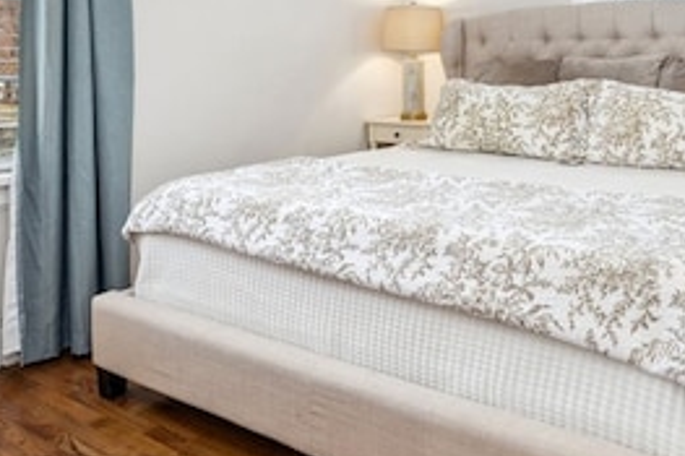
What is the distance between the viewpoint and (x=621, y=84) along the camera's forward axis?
281cm

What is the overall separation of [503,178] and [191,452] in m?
1.27

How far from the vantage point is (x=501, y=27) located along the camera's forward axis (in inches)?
149

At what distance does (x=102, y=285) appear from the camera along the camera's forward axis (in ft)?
10.4

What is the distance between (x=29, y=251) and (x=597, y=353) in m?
2.27

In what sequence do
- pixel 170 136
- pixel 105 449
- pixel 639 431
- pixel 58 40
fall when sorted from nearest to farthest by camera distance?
1. pixel 639 431
2. pixel 105 449
3. pixel 58 40
4. pixel 170 136

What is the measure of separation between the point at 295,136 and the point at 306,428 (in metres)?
2.23

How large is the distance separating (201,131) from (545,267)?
237 centimetres

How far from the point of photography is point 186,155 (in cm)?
353

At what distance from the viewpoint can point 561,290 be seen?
1506 millimetres

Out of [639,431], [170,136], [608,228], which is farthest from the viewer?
[170,136]

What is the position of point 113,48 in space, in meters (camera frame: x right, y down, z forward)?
(-0.89, -0.74, 3.04)

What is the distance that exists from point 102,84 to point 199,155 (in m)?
0.66

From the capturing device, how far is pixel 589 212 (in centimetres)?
187

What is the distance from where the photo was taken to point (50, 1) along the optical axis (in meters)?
2.84

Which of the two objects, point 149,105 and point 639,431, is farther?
point 149,105

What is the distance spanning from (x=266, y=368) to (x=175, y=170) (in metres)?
1.65

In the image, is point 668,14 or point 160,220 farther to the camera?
point 668,14

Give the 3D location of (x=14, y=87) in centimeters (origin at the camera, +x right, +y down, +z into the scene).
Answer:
(-124, -58, 304)

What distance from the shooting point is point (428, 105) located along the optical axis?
446cm

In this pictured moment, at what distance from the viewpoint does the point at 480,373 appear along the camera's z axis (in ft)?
5.49

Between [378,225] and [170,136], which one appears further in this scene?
[170,136]

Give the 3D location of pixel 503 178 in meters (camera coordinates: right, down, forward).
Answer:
(0.58, -0.18, 2.47)
